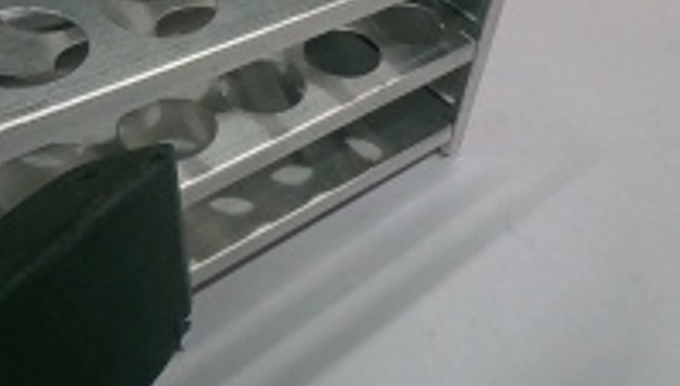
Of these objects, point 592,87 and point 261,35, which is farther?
point 592,87

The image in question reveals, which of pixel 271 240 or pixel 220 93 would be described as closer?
pixel 220 93

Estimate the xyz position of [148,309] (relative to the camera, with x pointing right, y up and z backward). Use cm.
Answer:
(-1.9, -1.2, -8.4)

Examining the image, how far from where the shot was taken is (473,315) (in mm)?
187

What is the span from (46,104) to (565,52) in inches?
7.87

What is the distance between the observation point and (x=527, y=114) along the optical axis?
0.790 ft

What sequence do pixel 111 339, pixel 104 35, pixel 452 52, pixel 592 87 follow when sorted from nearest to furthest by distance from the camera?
pixel 111 339
pixel 104 35
pixel 452 52
pixel 592 87

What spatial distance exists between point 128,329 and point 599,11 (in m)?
0.259

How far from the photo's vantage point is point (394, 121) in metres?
0.207

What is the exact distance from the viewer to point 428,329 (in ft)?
0.602

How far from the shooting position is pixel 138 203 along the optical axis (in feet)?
0.264

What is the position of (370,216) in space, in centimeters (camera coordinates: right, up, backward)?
(0.9, -0.6, -20.4)

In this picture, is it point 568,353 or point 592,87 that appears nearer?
point 568,353

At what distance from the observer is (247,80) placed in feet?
0.545

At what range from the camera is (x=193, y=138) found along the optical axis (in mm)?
156

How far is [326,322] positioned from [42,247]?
11.8 centimetres

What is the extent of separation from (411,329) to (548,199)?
0.063 meters

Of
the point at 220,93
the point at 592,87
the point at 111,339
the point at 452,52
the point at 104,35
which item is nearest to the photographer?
the point at 111,339

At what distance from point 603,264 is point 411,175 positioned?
0.060 meters

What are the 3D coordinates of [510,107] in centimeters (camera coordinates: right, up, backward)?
(5.7, 2.8, -24.1)

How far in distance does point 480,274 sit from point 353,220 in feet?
0.120

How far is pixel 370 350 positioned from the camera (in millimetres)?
179

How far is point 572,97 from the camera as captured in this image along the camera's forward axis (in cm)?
24.9
